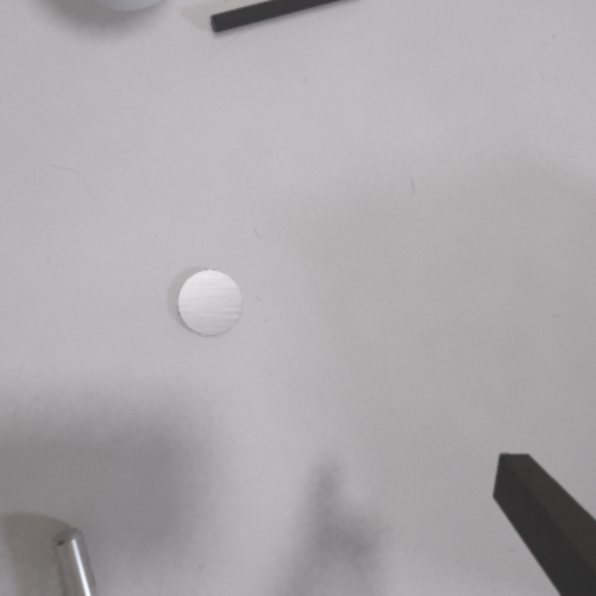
* **planar gripper move to pixel column 221, row 586 (centimetres; positive means right and down):** (-0.6, +9.1)
* **planar gripper move to the driver bit @ column 288, row 4 (centimetres; use signs: + is right and down):** (+1.8, -10.8)
* **planar gripper move to the coin (centimetres; positive means right and down):** (-1.0, -0.2)
* **the coin along-axis offset from the fingertips (centimetres):** 9.3
